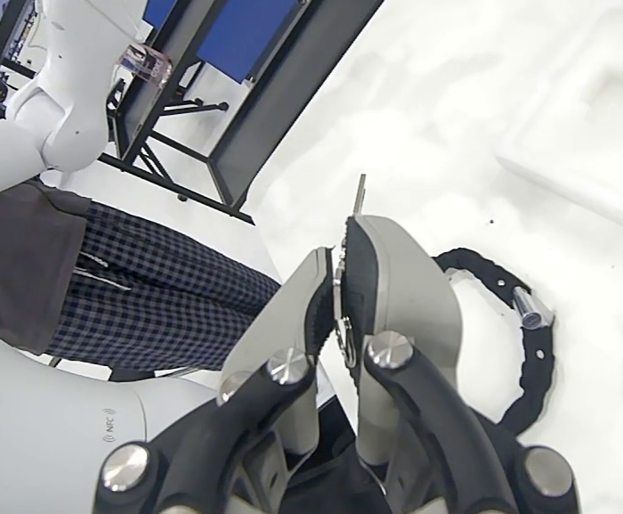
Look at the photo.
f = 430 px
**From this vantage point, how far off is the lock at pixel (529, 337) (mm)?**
380

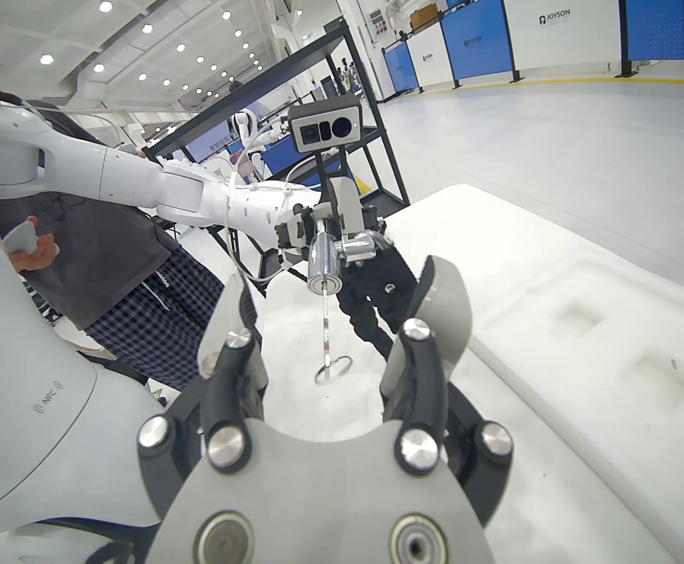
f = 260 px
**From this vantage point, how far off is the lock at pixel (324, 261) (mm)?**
134

